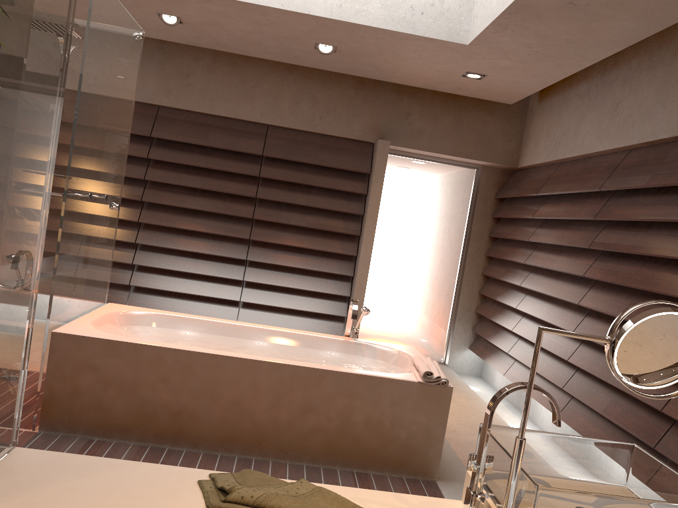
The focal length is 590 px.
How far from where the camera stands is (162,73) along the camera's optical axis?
5.17 meters

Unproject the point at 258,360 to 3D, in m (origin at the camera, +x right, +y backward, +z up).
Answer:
(-0.40, -2.91, -0.53)

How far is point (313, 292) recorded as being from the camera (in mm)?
5424

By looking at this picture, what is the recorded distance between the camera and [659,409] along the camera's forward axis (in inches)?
114

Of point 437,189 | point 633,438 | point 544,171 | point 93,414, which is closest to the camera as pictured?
point 93,414

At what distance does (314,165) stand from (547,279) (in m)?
2.26

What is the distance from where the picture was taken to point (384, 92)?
5.34 m

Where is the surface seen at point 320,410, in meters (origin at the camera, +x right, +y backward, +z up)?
(-0.09, -2.96, -0.79)

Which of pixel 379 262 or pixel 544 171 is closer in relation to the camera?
pixel 544 171

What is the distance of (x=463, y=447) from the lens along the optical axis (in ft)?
11.8

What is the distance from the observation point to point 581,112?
14.4 feet

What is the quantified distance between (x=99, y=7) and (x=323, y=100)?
2678mm

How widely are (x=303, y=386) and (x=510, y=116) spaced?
362 cm

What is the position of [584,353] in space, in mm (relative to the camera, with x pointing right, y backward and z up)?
(1565, -3746, -636)

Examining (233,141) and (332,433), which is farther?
(233,141)

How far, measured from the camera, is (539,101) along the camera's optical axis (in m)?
5.20

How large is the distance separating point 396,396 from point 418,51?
2.43m

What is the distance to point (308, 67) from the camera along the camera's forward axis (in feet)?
17.3

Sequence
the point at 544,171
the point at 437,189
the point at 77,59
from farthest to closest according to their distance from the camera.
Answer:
the point at 437,189
the point at 544,171
the point at 77,59

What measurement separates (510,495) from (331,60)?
412cm

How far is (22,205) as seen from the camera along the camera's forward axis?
120 cm

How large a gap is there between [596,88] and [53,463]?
415 centimetres

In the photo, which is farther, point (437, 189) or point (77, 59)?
point (437, 189)
